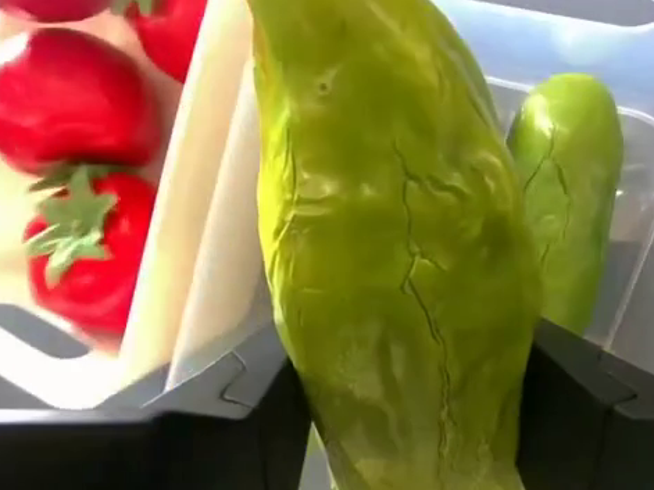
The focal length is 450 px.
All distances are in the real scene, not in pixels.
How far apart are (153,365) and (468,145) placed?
145mm

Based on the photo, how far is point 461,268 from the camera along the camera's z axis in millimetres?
67

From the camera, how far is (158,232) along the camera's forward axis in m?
0.151

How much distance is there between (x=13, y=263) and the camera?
0.224 meters

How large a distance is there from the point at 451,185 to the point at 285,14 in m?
0.034

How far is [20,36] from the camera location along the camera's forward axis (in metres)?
0.200

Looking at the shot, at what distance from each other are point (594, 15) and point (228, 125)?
146 mm

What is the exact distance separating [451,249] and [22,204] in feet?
0.764

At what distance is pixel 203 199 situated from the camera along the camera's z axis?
0.164 m

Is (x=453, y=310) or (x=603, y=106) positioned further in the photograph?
(x=603, y=106)

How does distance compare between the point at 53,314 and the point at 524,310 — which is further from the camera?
the point at 53,314

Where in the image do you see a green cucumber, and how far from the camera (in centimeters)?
[392,258], 6.7 centimeters

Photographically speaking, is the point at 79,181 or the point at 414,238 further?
the point at 79,181

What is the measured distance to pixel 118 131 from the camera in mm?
201

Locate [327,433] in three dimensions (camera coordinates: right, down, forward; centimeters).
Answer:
(0.0, 3.2, 7.7)

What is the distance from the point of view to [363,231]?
0.067 metres

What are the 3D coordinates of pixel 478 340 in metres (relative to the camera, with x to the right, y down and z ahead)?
(0.024, 0.015, 0.069)

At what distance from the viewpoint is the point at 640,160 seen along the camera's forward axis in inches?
6.14
